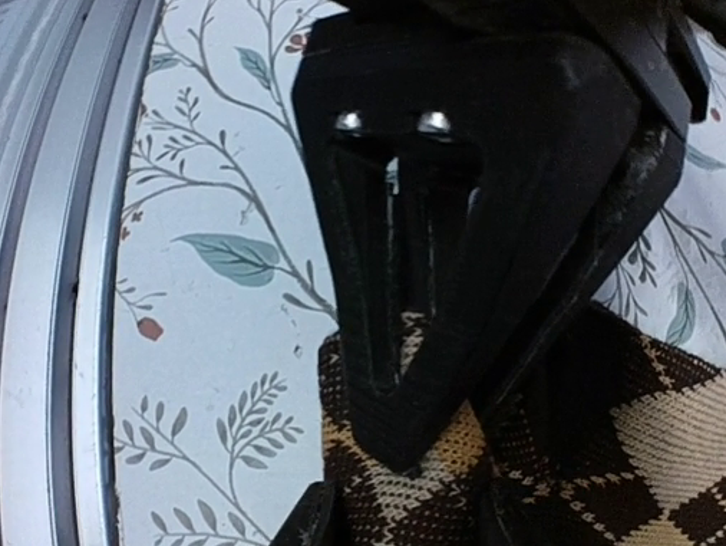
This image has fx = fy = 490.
Please report the left/right offset of the fabric seen at column 706, row 483 from the gripper. I need it in metres.
Answer:
0.075m right
What is the depth value of the fabric seen at column 706, row 483? I need it in metres.
Answer:
Approx. 0.097m
